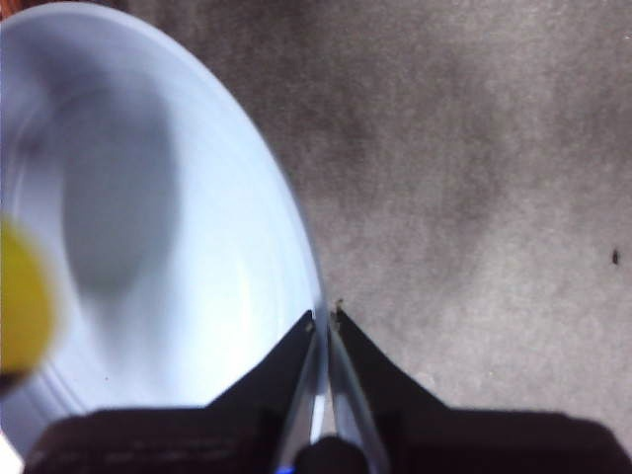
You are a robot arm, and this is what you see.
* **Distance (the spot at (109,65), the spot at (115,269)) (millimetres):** 78
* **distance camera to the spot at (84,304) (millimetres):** 188
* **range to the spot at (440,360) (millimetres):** 205
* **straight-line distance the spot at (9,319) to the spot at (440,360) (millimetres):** 179
